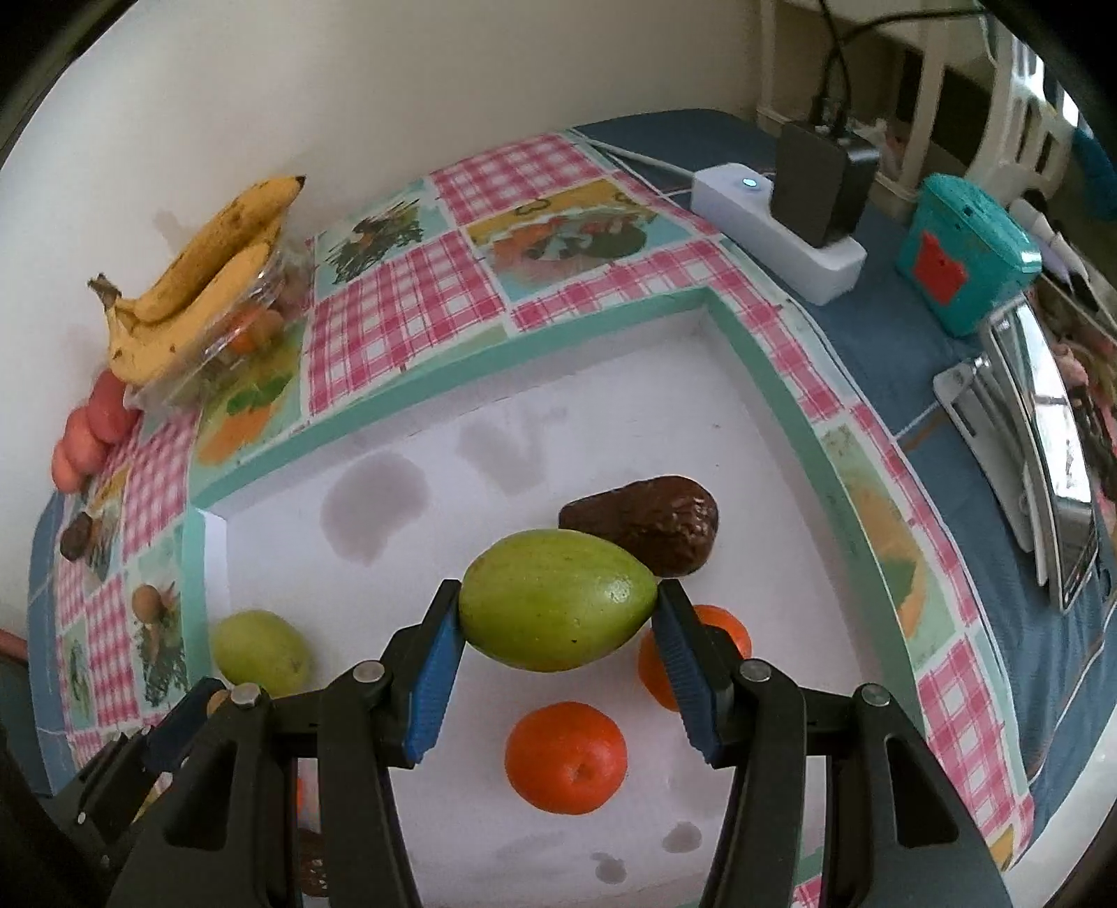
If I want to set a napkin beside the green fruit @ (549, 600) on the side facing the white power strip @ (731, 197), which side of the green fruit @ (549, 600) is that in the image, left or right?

right

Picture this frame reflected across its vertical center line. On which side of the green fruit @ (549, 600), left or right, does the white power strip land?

left

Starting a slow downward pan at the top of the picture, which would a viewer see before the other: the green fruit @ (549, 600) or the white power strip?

the white power strip

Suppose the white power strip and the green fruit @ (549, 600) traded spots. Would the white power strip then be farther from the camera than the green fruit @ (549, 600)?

no

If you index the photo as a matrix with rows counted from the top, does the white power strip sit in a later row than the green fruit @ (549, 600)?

no

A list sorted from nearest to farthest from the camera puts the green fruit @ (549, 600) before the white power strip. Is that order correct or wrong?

correct

